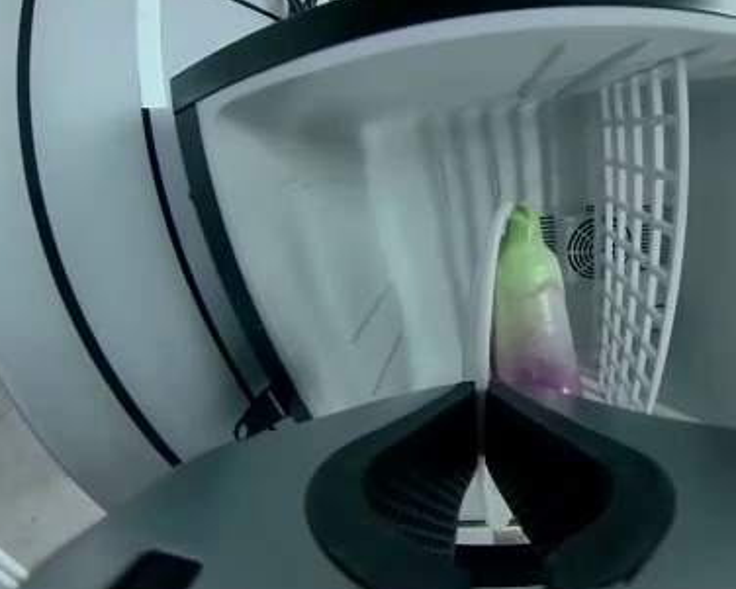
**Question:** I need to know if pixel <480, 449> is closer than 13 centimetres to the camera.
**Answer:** yep

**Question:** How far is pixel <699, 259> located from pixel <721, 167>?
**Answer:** about 12.5 centimetres

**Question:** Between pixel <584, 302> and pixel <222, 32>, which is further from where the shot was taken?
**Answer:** pixel <584, 302>

